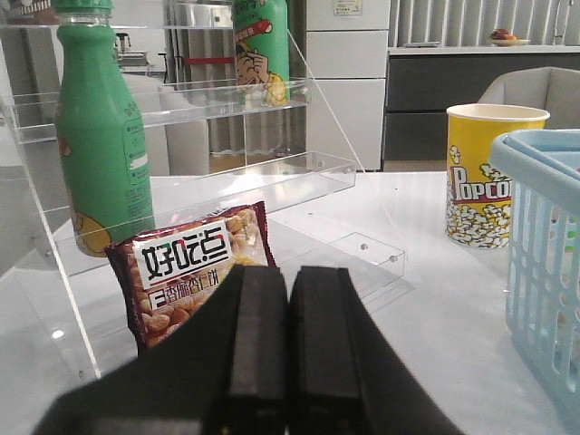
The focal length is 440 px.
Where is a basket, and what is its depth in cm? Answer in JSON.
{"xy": [540, 159], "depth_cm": 31.7}
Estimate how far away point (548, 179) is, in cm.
29.0
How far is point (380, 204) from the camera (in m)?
0.762
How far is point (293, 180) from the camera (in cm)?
48.7
